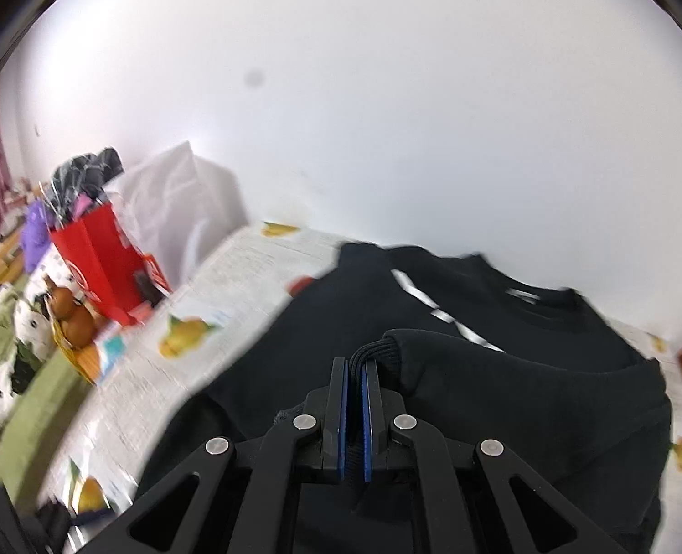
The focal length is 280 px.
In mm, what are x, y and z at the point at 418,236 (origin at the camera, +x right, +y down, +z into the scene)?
(121, -64, 426)

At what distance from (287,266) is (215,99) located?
346 millimetres

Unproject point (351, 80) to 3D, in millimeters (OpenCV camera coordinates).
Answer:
(12, -272, 318)

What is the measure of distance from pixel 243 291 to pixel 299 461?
0.29 m

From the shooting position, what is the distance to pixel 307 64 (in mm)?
321

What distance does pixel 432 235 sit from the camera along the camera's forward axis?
1.366 feet

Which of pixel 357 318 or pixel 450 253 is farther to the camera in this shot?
pixel 450 253

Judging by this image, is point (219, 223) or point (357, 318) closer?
point (357, 318)

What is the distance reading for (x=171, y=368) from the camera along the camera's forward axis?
9.03 inches

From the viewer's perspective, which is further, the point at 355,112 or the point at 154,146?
the point at 154,146

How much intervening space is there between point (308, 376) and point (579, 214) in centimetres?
40.7

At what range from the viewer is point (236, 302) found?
314mm

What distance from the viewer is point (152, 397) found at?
0.670 feet

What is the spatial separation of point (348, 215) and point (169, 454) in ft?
1.33

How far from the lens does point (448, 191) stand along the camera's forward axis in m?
0.37

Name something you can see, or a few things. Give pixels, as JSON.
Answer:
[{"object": "sleeve cuff", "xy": [378, 349]}]

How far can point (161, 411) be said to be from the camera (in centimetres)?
19.6

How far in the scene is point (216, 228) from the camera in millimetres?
518
